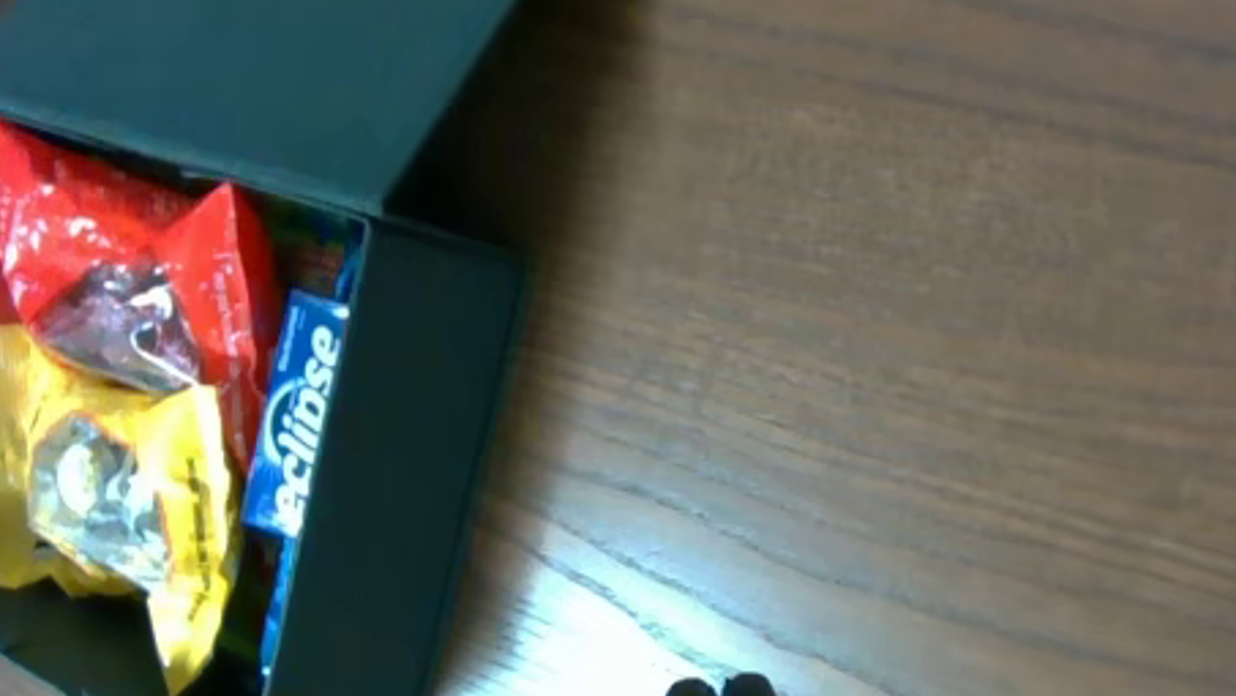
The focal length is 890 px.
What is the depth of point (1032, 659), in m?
0.260
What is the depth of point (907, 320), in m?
0.271
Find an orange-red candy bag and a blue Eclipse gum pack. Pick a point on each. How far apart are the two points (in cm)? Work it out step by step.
Orange-red candy bag: pixel (124, 263), depth ≈ 30.1 cm
Blue Eclipse gum pack: pixel (312, 339), depth ≈ 27.2 cm
Gap across the image ≈ 8.3 cm
Depth gap = 30.1 − 27.2 = 2.9 cm
Distance = √(gap across the image² + depth gap²) = √(8.3² + 2.9²) = 8.8 cm
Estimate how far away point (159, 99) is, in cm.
27.9
